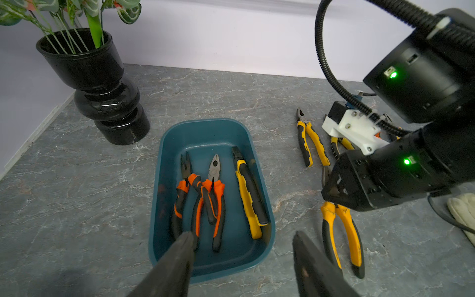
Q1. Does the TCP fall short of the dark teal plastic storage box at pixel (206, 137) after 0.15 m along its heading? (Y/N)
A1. Y

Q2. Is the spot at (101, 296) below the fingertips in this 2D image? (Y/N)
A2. Y.

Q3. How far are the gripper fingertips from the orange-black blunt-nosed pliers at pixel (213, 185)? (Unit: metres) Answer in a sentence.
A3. The straight-line distance between the gripper tips and the orange-black blunt-nosed pliers at pixel (213, 185) is 0.227 m.

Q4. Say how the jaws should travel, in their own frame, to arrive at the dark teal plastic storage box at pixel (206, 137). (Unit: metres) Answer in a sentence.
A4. In the end effector's own frame, reaching the dark teal plastic storage box at pixel (206, 137) takes a move of 0.071 m to the left, 0.062 m down and 0.272 m forward.

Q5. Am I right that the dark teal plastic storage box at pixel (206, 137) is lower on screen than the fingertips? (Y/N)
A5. N.

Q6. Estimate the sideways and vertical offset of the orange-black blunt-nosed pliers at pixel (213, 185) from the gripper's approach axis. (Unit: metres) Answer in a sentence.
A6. In gripper coordinates, pointing the fingers straight at the orange-black blunt-nosed pliers at pixel (213, 185) calls for a shift of 0.049 m to the left and 0.116 m down.

